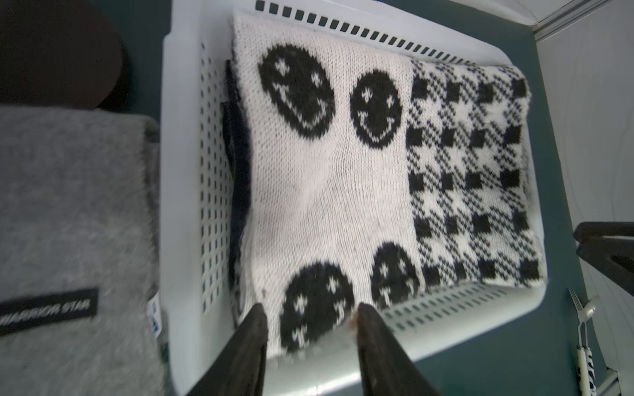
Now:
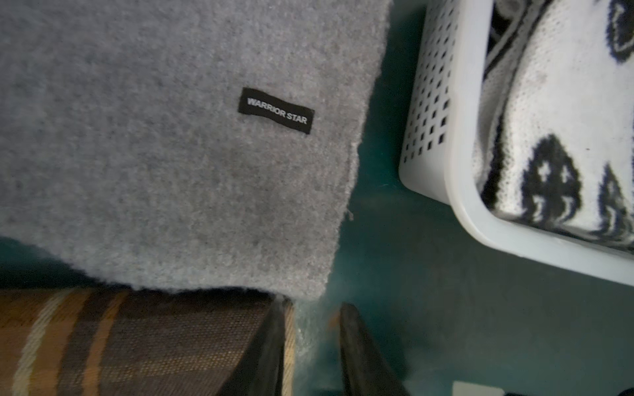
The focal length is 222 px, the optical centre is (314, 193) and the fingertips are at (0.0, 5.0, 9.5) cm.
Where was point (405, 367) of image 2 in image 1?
out of view
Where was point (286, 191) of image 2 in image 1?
[79, 386]
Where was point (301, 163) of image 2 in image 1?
[91, 350]
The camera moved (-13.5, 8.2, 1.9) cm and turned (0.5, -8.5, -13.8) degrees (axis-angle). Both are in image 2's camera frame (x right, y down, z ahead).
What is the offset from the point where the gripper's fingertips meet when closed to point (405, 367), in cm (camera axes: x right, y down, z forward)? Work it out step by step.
Same point in image 1: out of view, so can't triangulate
Depth by eye ≈ 20.5 cm
Right of the camera ≈ 8.4 cm
Down from the camera ≈ 15.1 cm
Offset = (right, down, depth) − fingertips = (8.4, 15.1, 20.5) − (0.0, 5.0, 9.5) = (8.4, 10.1, 11.0) cm
Would closing now pinch that exact spot? no
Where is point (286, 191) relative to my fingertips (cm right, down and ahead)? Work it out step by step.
Same point in image 1: (79, 386)
Lens distortion: small
With the camera's turn undone = (79, 386) rotated by (-0.5, 8.5, 13.8) degrees = (106, 312)
Parallax in x = 106 − 286 = -180 px
Pixels from centre = 106 − 314 = -208 px
Depth = (focal length × move right − pixels from centre × move ahead) ÷ parallax = (222 × (-13.5) − (-208) × 1.9) ÷ (-180) = (-2997 − (-395.2)) ÷ (-180) = -2601.8 ÷ (-180) = 14.5 cm
Right of the camera = (x − centre x) × depth ÷ focal length = (286 − 314) × 14.5 ÷ 222 = -1.8 cm
Down from the camera = (y − centre y) × depth ÷ focal length = (191 − 193) × 14.5 ÷ 222 = -0.1 cm
Offset = (right, down, depth) − fingertips = (-1.8, -0.1, 14.5) − (0.0, 5.0, 9.5) = (-1.8, -5.1, 5.0) cm
Would closing now pinch that exact spot? no
